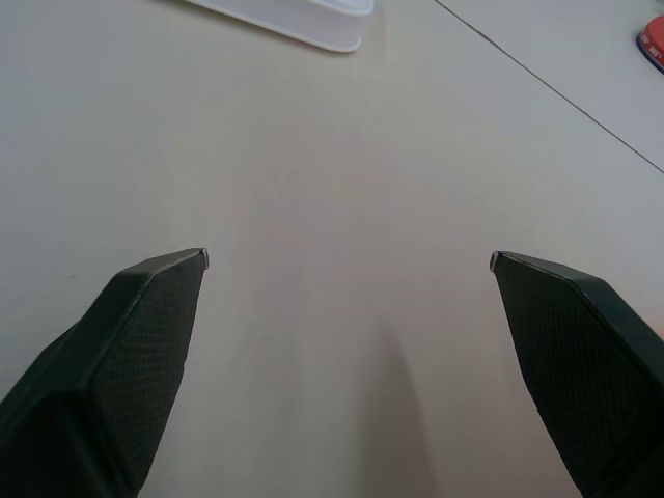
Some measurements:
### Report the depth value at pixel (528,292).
roughly 8.2 centimetres

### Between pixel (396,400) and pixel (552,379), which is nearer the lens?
pixel (552,379)

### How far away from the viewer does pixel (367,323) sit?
roughly 12.3 centimetres

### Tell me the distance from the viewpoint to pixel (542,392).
roughly 7.7 centimetres

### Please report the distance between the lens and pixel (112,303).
roughly 6.4 centimetres

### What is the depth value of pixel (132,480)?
roughly 6.3 centimetres

